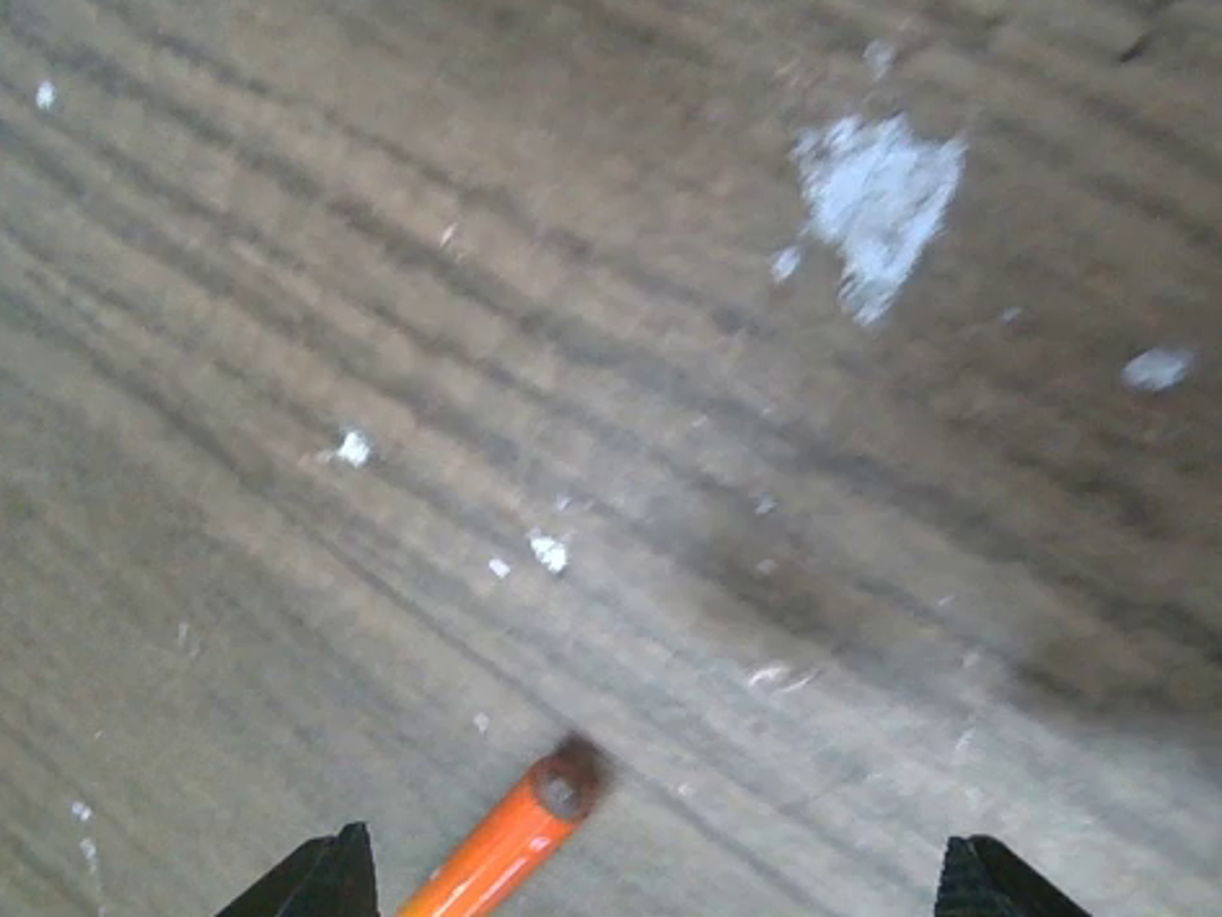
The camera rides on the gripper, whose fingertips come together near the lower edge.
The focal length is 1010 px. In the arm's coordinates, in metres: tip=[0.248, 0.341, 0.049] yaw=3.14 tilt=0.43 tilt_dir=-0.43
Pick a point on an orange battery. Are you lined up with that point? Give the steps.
Orange battery: at (544, 806)
Where the gripper would land: (802, 746)
Gap right in the picture ≈ -0.034 m
Gap up in the picture ≈ -0.012 m
Picture right, in the arm's axes = (cos(yaw), sin(yaw)) = (cos(3.14), sin(3.14)) = (-1.000, 0.002)
Picture up, in the arm's axes = (-sin(yaw), cos(yaw)) = (-0.002, -1.000)
Move = gap right × picture right + gap up × picture up = -0.034 × (-1.000, 0.002) + (-0.012) × (-0.002, -1.000) = (0.034, 0.012) m
Target = tip + move = (0.248, 0.341) + (0.034, 0.012) = (0.282, 0.353) m
Length of the move = √(0.034² + 0.012²) = 0.036 m
Lined up (within 0.02 m)? 0.036 ≥ 0.02, so no
